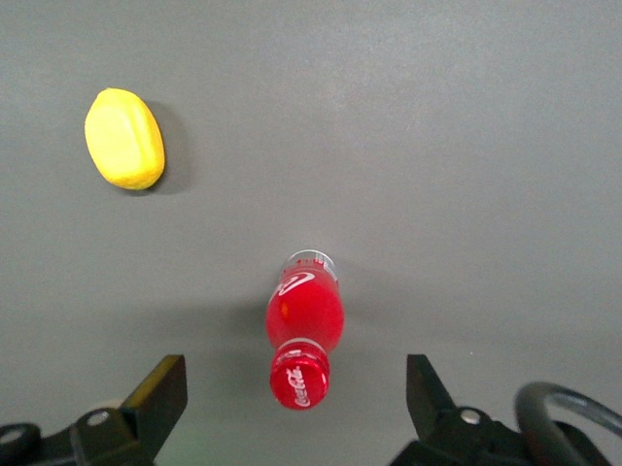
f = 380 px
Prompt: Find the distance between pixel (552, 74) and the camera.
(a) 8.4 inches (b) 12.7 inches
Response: b

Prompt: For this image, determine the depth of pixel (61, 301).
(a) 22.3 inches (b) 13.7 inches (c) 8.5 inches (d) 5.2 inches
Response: b

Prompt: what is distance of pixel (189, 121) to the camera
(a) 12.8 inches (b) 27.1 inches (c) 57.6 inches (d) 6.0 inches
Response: a

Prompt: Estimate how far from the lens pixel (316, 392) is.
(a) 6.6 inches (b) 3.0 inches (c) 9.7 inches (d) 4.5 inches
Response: a

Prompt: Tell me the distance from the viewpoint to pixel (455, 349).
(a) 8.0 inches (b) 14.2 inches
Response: b

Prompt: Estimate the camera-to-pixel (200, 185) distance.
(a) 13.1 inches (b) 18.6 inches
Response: a

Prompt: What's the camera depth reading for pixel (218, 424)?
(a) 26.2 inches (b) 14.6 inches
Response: b

